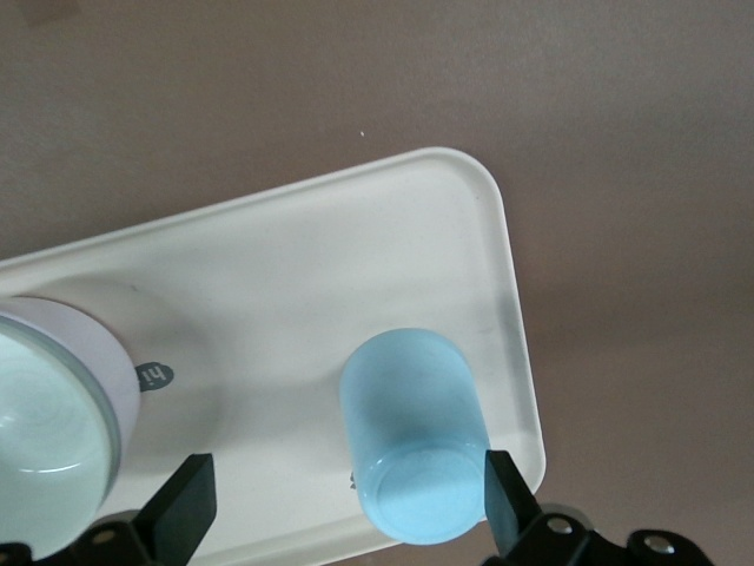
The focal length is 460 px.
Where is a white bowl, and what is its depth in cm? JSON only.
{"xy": [58, 423], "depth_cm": 23.0}
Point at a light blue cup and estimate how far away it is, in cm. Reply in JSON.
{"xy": [416, 433], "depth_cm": 17.3}
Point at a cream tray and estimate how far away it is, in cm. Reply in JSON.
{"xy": [502, 235], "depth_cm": 23.6}
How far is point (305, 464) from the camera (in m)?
0.268
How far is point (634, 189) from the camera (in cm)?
23.7
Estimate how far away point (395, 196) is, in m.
0.227
